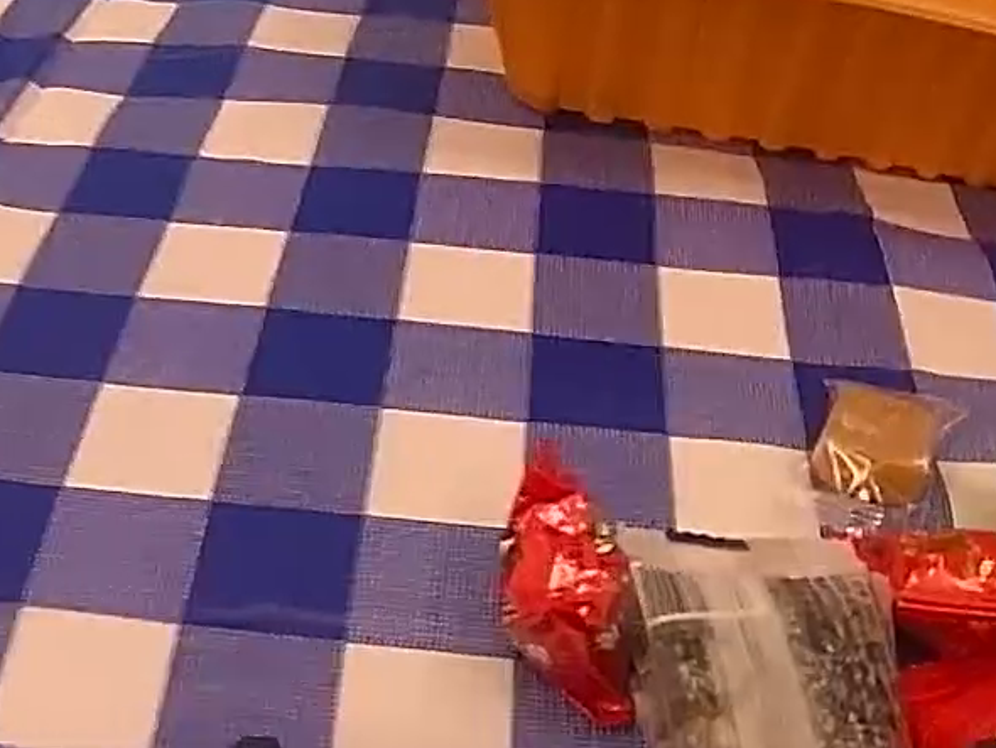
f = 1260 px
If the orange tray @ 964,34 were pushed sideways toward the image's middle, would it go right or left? Left.
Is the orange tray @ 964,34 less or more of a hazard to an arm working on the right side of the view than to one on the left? More.
